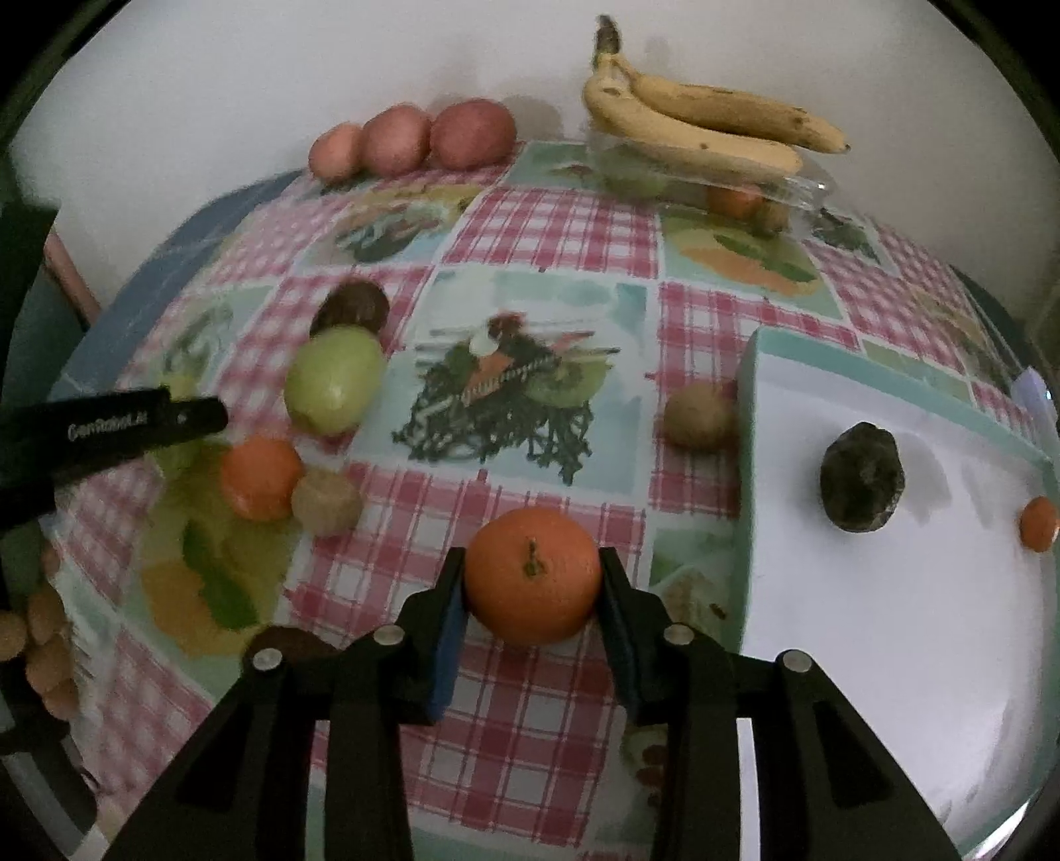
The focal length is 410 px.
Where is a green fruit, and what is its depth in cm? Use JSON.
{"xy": [336, 371], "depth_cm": 14.4}
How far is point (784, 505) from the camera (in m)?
0.134
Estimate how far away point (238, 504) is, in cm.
13.1
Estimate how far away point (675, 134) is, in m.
0.188
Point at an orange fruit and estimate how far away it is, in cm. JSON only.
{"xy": [531, 566], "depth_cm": 9.7}
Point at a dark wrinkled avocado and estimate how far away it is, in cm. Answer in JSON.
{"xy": [862, 476], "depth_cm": 10.7}
